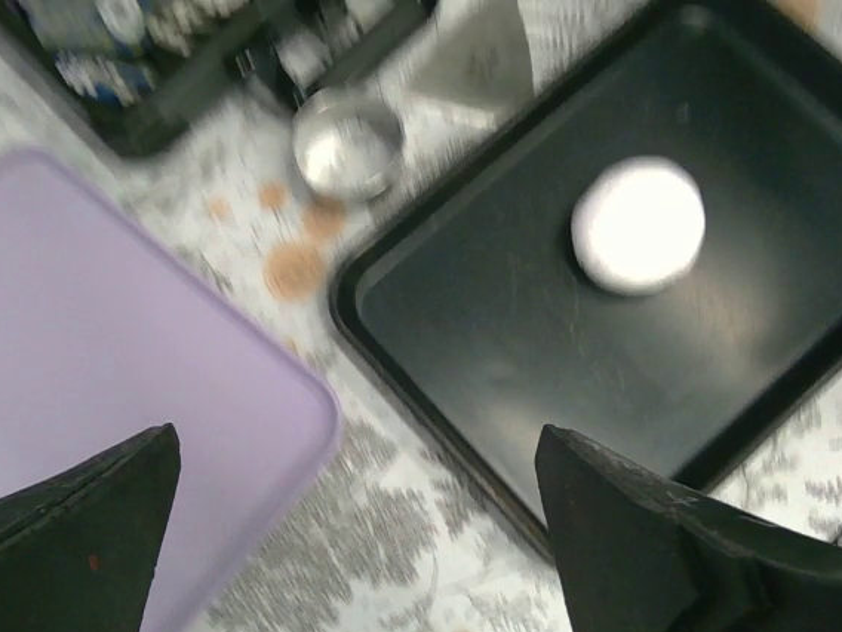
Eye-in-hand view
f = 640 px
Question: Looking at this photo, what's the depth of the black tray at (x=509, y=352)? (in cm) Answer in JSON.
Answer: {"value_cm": 38.9}

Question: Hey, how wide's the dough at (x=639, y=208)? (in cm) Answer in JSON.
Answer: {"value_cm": 7.7}

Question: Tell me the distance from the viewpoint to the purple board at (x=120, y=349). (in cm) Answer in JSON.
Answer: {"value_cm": 40.5}

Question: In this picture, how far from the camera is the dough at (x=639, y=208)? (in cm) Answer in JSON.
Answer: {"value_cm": 37.4}

